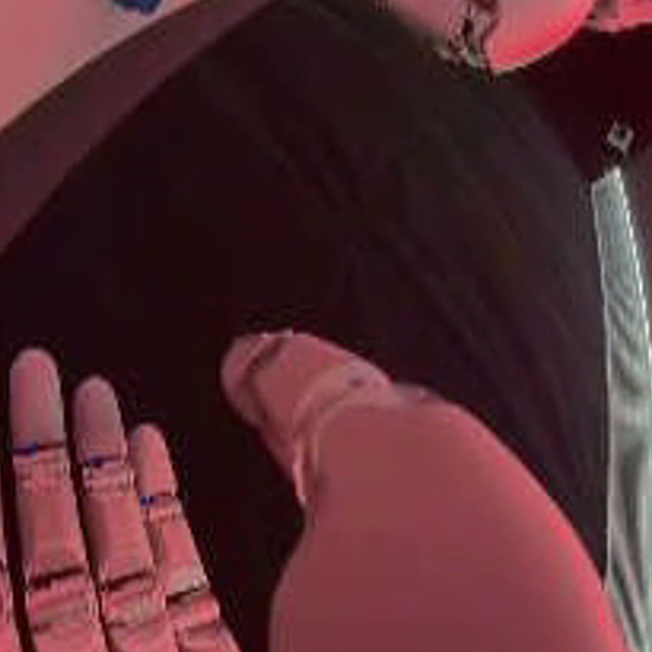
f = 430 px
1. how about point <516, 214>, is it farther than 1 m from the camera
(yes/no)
yes
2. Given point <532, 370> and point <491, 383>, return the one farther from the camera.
point <532, 370>
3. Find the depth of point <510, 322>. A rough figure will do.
1.3 m
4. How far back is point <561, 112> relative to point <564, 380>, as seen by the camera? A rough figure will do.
0.9 m
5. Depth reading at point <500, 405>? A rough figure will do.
1.2 m
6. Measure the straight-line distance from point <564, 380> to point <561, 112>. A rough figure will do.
1.6 m
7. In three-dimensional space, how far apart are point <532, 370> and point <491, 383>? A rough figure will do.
0.3 m
